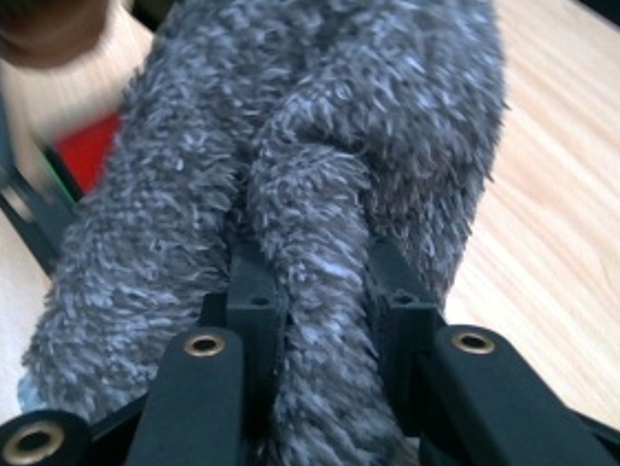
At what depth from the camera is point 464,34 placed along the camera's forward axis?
9.3 centimetres

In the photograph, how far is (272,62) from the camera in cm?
9.3

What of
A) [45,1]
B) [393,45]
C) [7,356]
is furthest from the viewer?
[7,356]

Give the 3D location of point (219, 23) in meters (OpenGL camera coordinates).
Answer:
(-0.018, 0.042, -0.094)

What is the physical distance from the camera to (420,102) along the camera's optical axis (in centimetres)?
9.0

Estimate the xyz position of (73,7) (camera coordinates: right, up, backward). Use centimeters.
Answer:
(-7.0, 6.7, -13.6)

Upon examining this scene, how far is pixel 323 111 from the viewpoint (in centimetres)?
9.0

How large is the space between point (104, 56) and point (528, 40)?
34.3 centimetres

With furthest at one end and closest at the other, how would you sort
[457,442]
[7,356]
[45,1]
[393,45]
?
[7,356]
[45,1]
[393,45]
[457,442]

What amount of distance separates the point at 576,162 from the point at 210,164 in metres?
0.31

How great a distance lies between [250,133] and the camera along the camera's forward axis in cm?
9.3

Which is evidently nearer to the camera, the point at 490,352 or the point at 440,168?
the point at 490,352

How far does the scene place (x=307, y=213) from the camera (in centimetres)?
8.6

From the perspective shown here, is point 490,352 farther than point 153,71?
No

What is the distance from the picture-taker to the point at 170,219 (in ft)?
0.30

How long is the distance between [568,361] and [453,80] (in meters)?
0.19

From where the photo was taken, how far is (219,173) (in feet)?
0.30

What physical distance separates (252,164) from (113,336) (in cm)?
4.2

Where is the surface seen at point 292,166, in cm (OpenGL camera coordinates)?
(-0.3, 1.2, -8.9)

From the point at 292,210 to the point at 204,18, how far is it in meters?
0.04

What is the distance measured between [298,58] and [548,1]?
48.6 centimetres

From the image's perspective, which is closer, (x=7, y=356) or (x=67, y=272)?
(x=67, y=272)

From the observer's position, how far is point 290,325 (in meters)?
0.08
